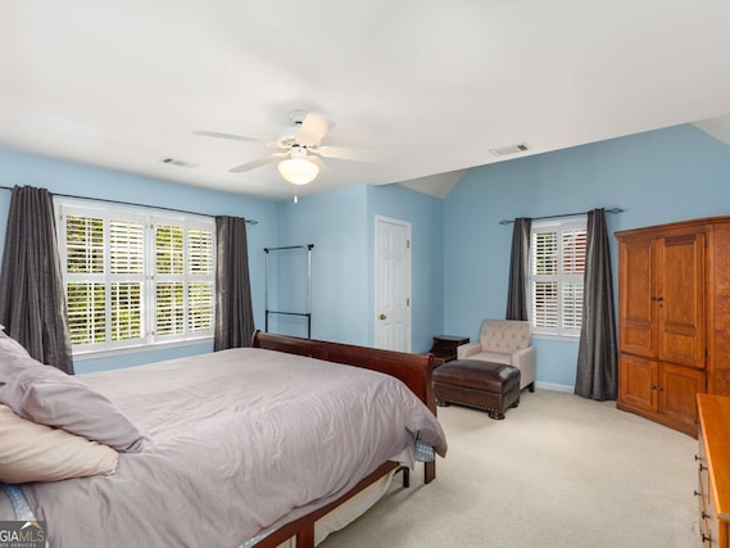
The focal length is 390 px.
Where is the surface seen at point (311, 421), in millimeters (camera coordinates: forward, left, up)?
(1917, 265, -730)

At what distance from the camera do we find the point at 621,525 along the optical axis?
2187 millimetres

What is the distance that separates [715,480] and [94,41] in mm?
2956

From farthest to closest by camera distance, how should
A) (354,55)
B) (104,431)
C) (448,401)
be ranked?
(448,401) → (354,55) → (104,431)

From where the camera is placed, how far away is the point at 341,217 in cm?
497

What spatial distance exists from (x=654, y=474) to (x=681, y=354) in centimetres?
130

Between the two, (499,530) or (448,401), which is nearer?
(499,530)

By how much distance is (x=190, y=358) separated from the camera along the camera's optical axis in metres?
3.15

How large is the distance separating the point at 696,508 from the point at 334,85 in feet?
11.0

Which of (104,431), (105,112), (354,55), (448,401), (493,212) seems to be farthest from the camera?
(493,212)

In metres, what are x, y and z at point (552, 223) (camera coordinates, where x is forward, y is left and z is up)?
(5.00, -2.46, 0.66)

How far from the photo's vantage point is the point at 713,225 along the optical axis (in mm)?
3227

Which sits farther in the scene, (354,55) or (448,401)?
(448,401)

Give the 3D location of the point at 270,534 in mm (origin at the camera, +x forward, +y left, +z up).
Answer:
(1669, 407, -1119)

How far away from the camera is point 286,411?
191 centimetres

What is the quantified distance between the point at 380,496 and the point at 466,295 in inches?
151

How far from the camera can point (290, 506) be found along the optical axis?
169cm

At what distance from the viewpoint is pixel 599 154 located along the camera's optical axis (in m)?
4.65

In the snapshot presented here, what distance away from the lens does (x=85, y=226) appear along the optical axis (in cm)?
394

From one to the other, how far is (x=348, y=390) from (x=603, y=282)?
363 centimetres

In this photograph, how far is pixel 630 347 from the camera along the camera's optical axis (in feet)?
13.1

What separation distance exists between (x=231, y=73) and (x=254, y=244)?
3.44 meters

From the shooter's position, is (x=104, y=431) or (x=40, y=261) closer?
(x=104, y=431)
